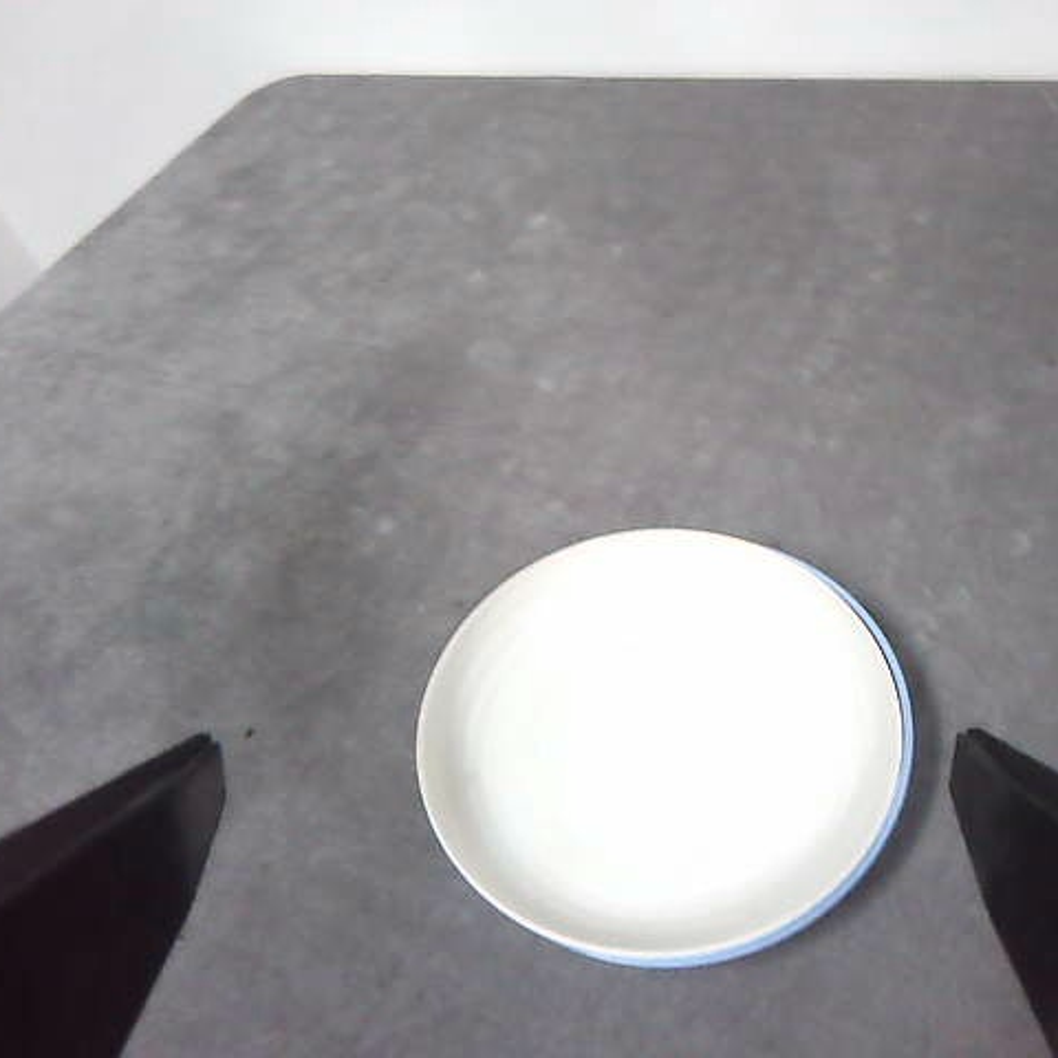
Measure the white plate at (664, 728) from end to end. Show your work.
True size ~ 20.9 cm
Edges: (417, 747), (909, 747)
Size in pixels = 909 - 417 = 492 px
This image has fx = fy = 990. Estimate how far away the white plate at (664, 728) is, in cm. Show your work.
Depth = focal length * true size / size in pixels = 990 * 20.9 / 492 = 42.1 cm
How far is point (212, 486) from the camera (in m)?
0.617
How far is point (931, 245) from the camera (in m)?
0.611
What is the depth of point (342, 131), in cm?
88.2
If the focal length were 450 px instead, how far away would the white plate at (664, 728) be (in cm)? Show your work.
Depth = focal length * true size / size in pixels = 450 * 20.9 / 492 = 19.1 cm
